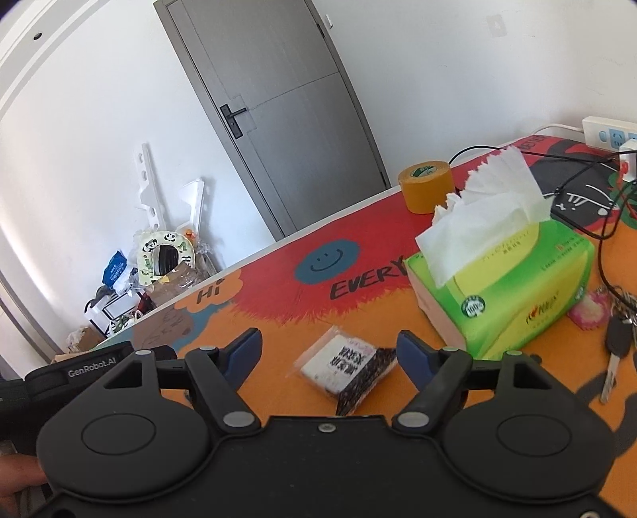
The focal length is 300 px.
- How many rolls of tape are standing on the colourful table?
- There is one roll of tape on the table.
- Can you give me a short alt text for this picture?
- A black gripper reaches over a colourful table holding a tissue box, a roll of tape and a small plastic packet.
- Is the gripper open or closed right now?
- It is open.
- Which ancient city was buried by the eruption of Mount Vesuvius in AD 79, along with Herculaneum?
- Pompeii
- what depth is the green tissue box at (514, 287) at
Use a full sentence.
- Judging by eye, the green tissue box at (514, 287) is 0.16 m from the camera.
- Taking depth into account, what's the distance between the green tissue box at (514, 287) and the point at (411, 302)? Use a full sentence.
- The real-world distance between the green tissue box at (514, 287) and the point at (411, 302) is approximately 0.13 m.
